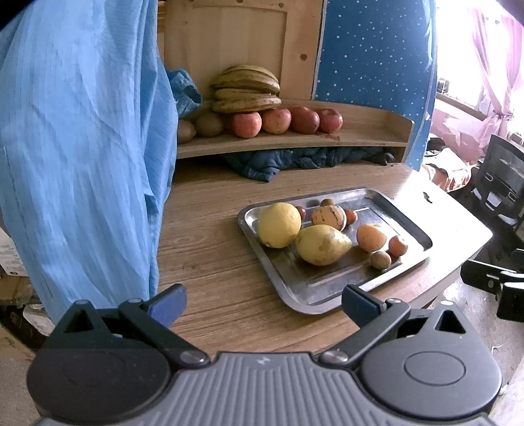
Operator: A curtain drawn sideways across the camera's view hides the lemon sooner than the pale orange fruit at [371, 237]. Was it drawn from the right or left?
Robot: left
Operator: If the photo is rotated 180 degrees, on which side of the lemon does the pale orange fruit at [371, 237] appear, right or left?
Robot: left
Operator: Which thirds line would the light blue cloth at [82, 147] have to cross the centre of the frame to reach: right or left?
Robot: right
